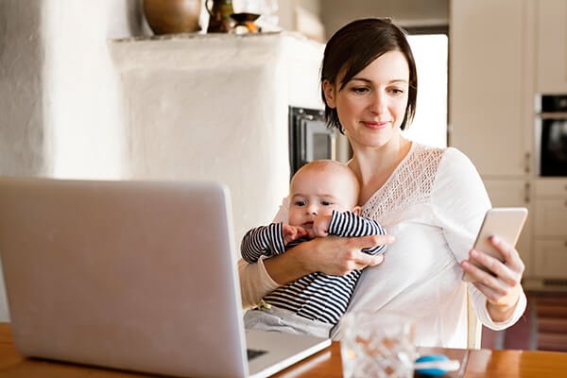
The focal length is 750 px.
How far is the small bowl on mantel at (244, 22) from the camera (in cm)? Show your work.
Opposite edges: (230, 15), (260, 15)
True size ≈ 12.7 cm
Size in the image = 260 - 230 = 30 px
Distance = focal length * true size / size in the image = 750 * 12.7 / 30 = 317.5 cm
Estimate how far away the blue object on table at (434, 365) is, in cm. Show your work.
Opposite edges: (414, 365), (460, 365)
True size ≈ 6.3 cm
Size in the image = 460 - 414 = 46 px
Distance = focal length * true size / size in the image = 750 * 6.3 / 46 = 102.7 cm
